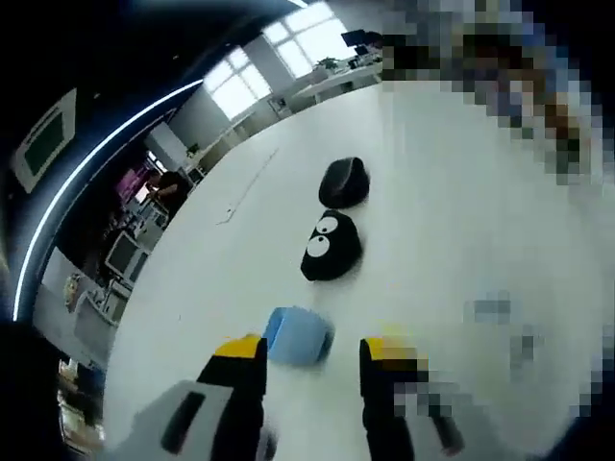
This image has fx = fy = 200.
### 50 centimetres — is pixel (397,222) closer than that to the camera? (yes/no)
yes

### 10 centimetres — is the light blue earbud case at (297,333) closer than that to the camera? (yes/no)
no

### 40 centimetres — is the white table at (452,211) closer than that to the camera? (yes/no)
yes

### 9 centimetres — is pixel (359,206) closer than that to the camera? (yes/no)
no

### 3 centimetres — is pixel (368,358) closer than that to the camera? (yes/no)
no

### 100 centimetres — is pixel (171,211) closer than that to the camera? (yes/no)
no

